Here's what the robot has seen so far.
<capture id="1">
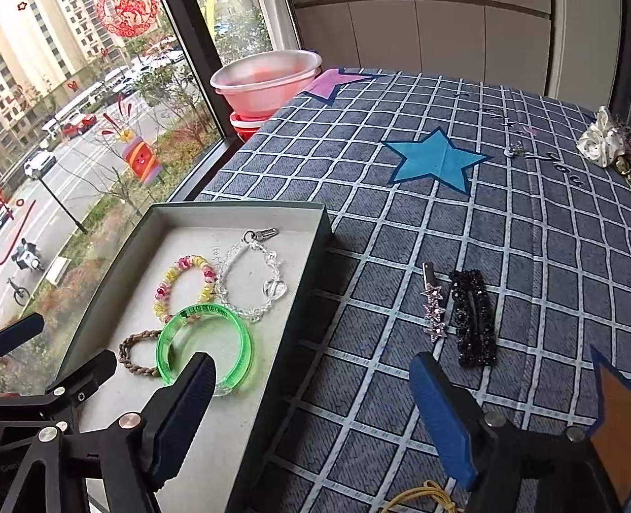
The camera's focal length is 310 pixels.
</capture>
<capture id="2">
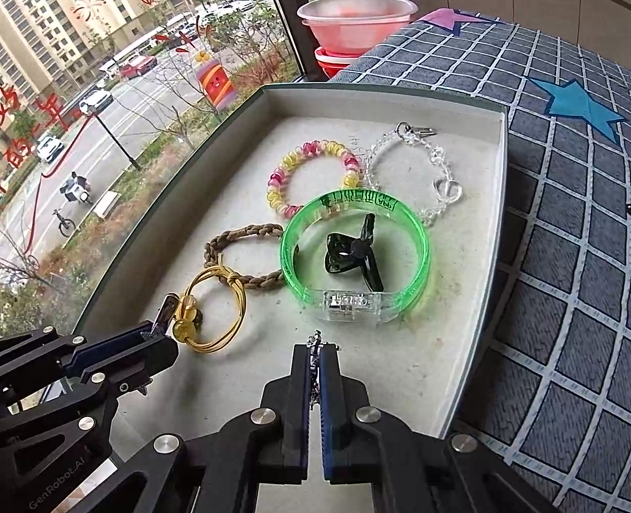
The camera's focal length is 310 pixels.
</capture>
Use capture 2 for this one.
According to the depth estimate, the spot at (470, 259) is 6.0 in from the camera.
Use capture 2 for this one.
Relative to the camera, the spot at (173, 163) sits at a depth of 33.3 in.
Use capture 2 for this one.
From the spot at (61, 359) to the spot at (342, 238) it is 6.4 in.
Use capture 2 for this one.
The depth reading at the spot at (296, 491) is 4.4 in.
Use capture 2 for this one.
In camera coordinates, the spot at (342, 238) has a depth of 6.0 in.
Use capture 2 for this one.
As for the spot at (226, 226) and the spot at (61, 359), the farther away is the spot at (226, 226).
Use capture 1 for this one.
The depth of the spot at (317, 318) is 9.2 in.
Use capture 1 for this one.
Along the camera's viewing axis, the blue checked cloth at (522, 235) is 9.3 in out.
